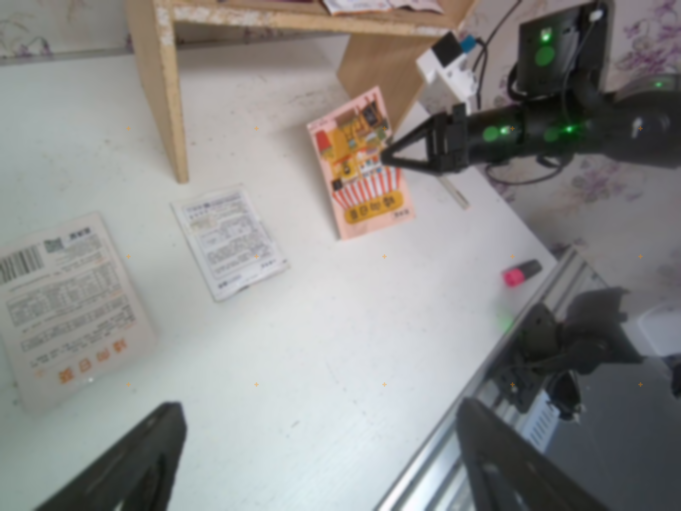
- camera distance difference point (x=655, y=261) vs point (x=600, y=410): 10.7 centimeters
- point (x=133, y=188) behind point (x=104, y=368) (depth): 8.6 centimeters
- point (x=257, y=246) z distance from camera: 39.1 centimeters
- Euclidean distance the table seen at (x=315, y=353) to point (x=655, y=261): 70.5 centimeters
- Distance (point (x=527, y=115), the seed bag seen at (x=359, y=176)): 19.4 centimeters
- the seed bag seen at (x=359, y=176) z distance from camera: 40.0 centimeters
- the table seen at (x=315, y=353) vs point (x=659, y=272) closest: the table seen at (x=315, y=353)
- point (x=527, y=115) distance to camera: 31.5 centimeters
